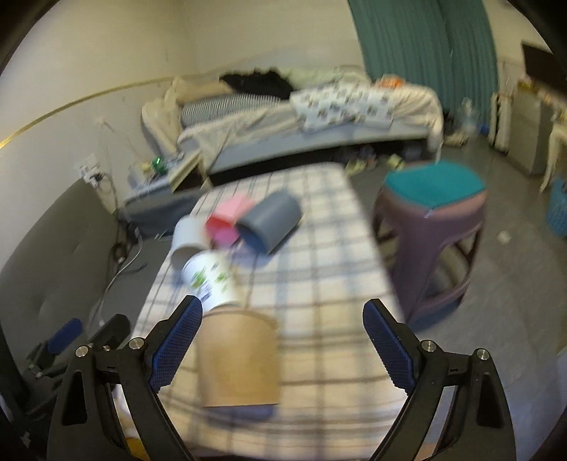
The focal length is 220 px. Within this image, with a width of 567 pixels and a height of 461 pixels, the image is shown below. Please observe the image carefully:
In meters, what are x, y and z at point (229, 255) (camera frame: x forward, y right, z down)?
(0.374, -0.093, 0.030)

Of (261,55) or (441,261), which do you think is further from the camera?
(261,55)

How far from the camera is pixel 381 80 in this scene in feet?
4.46

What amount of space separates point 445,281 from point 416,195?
55.0 cm

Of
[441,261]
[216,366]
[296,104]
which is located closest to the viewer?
[216,366]

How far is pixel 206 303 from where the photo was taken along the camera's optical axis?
0.24 m

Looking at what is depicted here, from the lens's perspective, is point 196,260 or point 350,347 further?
point 196,260

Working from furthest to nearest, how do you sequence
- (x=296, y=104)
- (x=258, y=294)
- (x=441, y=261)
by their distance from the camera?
1. (x=296, y=104)
2. (x=441, y=261)
3. (x=258, y=294)

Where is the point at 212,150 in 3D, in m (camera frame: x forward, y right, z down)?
(1.415, -0.505, -0.626)

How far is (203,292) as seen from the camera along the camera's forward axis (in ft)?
0.81

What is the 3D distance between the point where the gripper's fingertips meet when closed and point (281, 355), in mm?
133

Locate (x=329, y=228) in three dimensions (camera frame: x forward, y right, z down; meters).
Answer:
(0.362, 0.078, -0.016)

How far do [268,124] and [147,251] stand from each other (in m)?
1.08

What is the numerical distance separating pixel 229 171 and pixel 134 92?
1.05 metres

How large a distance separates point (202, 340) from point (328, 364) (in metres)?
0.13

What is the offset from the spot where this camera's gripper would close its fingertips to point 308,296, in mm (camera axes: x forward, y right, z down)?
(146, 31, 38)

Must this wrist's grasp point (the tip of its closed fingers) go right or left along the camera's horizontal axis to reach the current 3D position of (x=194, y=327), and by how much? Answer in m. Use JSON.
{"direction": "left", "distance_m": 0.046}

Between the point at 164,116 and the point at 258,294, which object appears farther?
the point at 164,116

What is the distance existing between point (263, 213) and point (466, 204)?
1.564 ft

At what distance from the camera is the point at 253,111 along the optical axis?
4.341 feet

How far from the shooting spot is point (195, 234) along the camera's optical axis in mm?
338

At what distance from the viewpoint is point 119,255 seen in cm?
81.4

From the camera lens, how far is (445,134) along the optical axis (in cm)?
178.7

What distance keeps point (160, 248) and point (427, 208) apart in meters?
0.95

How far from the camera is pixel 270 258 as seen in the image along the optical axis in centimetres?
34.5

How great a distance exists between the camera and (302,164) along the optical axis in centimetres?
159.8

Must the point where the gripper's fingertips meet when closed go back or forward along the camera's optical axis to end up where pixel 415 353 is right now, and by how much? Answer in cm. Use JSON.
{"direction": "back", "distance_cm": 6.7}
